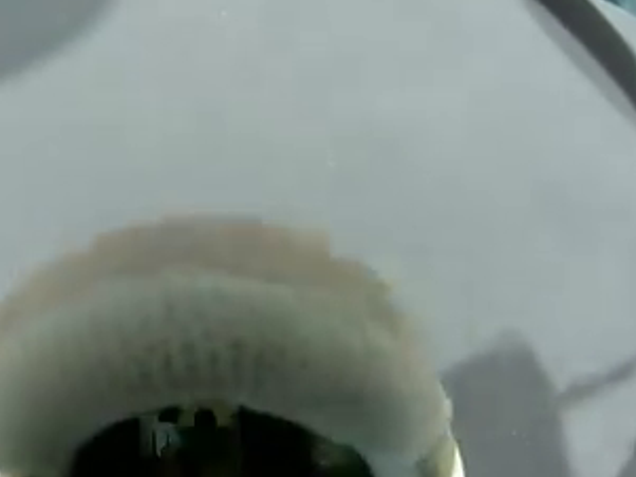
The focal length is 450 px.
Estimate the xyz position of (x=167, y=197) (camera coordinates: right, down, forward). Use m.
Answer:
(-0.053, -0.015, 0.154)

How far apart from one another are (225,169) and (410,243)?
7.5cm

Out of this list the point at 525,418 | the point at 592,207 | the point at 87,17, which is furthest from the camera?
the point at 592,207

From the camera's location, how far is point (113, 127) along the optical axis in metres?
0.160

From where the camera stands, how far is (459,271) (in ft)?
0.564

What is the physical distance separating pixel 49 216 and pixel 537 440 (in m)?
0.211

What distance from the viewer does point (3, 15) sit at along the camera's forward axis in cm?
17.2

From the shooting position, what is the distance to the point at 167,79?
17.4cm

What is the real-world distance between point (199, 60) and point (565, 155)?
0.192 m

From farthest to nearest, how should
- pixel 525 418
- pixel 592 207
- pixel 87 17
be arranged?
1. pixel 592 207
2. pixel 87 17
3. pixel 525 418

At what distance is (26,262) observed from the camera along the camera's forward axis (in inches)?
5.22

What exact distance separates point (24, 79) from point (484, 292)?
0.711 feet

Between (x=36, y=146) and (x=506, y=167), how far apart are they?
0.673ft

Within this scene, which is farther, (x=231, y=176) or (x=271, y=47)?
(x=271, y=47)

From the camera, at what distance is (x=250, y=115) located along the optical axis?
175 mm

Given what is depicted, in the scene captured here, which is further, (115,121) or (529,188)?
(529,188)

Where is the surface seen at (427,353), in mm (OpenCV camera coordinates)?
(41, 40, 157)

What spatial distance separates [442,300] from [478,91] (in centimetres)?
11.6

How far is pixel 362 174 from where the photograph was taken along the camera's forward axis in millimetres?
177

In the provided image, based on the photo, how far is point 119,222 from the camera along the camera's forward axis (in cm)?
14.6

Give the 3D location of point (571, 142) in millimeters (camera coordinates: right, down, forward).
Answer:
(148, -57, 223)

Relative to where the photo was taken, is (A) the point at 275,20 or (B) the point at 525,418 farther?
(A) the point at 275,20

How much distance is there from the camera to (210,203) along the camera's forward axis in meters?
0.157
